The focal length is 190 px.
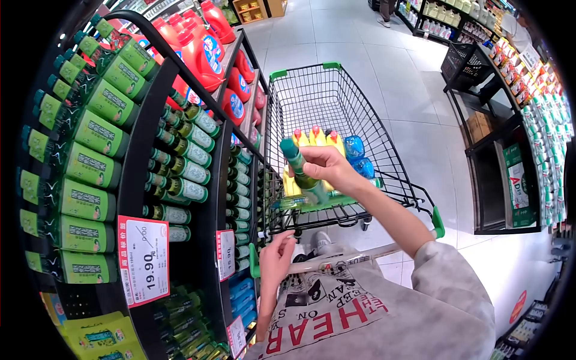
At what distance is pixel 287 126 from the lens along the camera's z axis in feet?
3.306

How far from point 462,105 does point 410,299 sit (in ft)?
7.539

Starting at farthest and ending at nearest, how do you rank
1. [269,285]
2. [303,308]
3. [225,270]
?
[225,270]
[269,285]
[303,308]

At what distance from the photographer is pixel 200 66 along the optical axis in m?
0.548

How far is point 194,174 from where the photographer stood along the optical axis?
417mm

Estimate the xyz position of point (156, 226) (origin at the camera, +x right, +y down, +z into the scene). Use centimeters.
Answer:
(-23.2, 7.2, 23.1)

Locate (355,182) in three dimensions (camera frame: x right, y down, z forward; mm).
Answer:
(95, -1, 293)

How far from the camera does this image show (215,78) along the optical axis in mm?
612

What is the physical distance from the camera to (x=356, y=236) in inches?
50.46

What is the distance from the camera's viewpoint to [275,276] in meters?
0.353

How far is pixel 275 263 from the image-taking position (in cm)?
36.1

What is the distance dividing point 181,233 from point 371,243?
1309 millimetres

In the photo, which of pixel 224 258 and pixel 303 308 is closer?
pixel 303 308

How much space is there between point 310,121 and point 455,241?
159.6 centimetres

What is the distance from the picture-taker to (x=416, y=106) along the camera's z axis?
58.09 inches

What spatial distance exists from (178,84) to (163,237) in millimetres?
488

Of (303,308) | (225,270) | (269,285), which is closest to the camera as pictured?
(303,308)

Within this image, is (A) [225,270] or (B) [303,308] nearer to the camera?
(B) [303,308]

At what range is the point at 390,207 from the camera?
30.4 cm

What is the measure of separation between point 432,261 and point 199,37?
1.049 metres

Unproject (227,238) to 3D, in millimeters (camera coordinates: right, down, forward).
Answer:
(-202, 159, 485)

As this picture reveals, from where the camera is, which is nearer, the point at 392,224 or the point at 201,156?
the point at 392,224

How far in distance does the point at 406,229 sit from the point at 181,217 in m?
0.536
